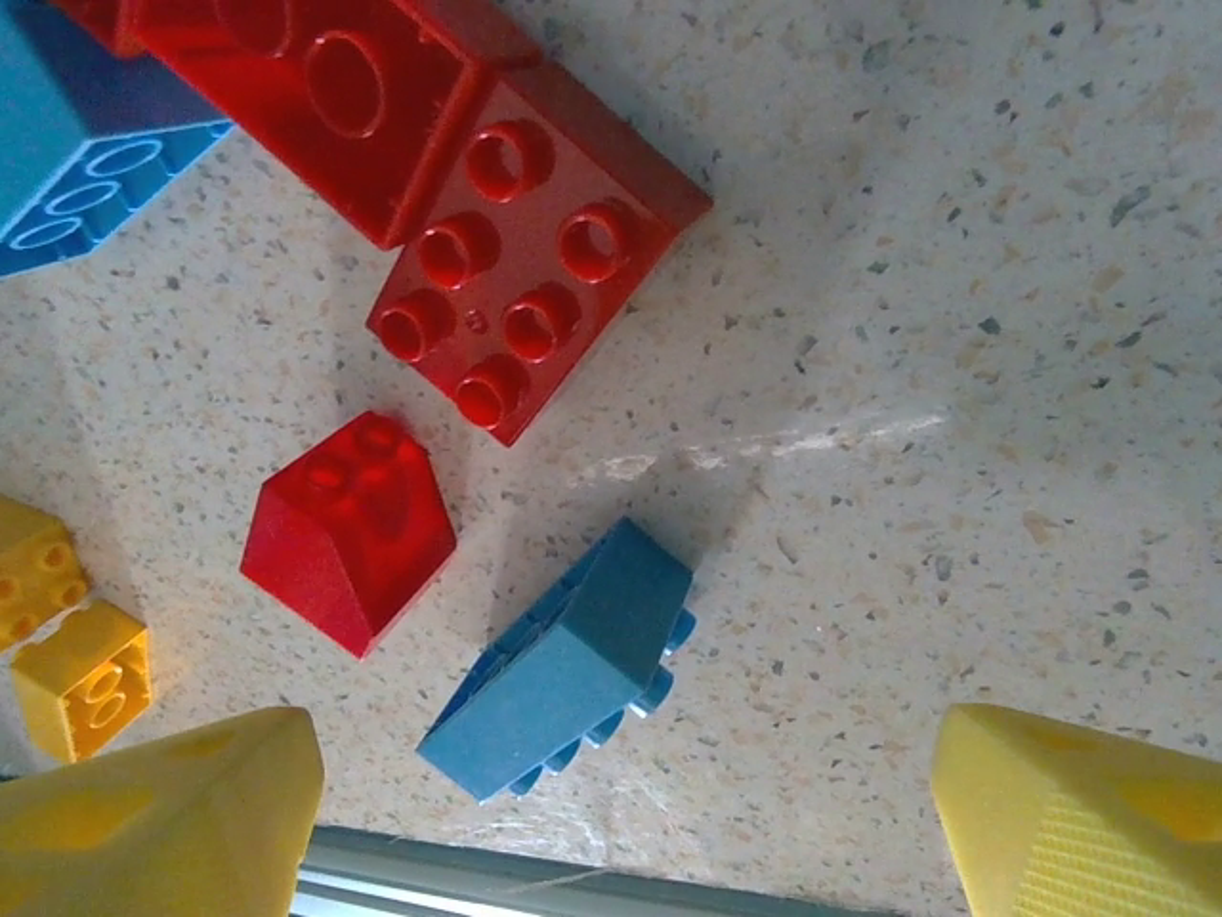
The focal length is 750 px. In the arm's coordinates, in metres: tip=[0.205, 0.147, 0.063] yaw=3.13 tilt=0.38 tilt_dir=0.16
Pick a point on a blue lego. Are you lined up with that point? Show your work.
Blue lego: at (554, 686)
Going straight down, the gripper lands at: (733, 511)
Error right in the picture ≈ -0.023 m
Error up in the picture ≈ -0.023 m
Picture right, in the arm's axes = (cos(yaw), sin(yaw)) = (cos(3.13), sin(3.13)) = (-1.000, 0.012)
Picture up, in the arm's axes = (-sin(yaw), cos(yaw)) = (-0.012, -1.000)
Move = error right × picture right + error up × picture up = -0.023 × (-1.000, 0.012) + (-0.023) × (-0.012, -1.000) = (0.023, 0.023) m
New position = tip + move = (0.205, 0.147) + (0.023, 0.023) = (0.228, 0.170) m
Distance to move = √(0.023² + 0.023²) = 0.033 m
Lined up (within 0.02 m)? 0.033 ≥ 0.02, so no
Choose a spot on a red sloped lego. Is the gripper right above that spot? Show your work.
Red sloped lego: at (350, 539)
Going straight down, the gripper lands at: (733, 511)
Error right in the picture ≈ -0.066 m
Error up in the picture ≈ -0.004 m
Picture right, in the arm's axes = (cos(yaw), sin(yaw)) = (cos(3.13), sin(3.13)) = (-1.000, 0.012)
Picture up, in the arm's axes = (-sin(yaw), cos(yaw)) = (-0.012, -1.000)
Move = error right × picture right + error up × picture up = -0.066 × (-1.000, 0.012) + (-0.004) × (-0.012, -1.000) = (0.066, 0.003) m
New position = tip + move = (0.205, 0.147) + (0.066, 0.003) = (0.271, 0.150) m
Distance to move = √(0.066² + 0.003²) = 0.066 m
Lined up (within 0.02 m)? 0.066 ≥ 0.02, so no
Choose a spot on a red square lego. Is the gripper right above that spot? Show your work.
Red square lego: at (358, 90)
Going straight down, the gripper lands at: (733, 511)
Error right in the picture ≈ -0.051 m
Error up in the picture ≈ 0.071 m
Picture right, in the arm's axes = (cos(yaw), sin(yaw)) = (cos(3.13), sin(3.13)) = (-1.000, 0.012)
Picture up, in the arm's axes = (-sin(yaw), cos(yaw)) = (-0.012, -1.000)
Move = error right × picture right + error up × picture up = -0.051 × (-1.000, 0.012) + 0.071 × (-0.012, -1.000) = (0.050, -0.072) m
New position = tip + move = (0.205, 0.147) + (0.050, -0.072) = (0.255, 0.075) m
Distance to move = √(0.050² + (-0.072)²) = 0.088 m
Lined up (within 0.02 m)? 0.088 ≥ 0.02, so no
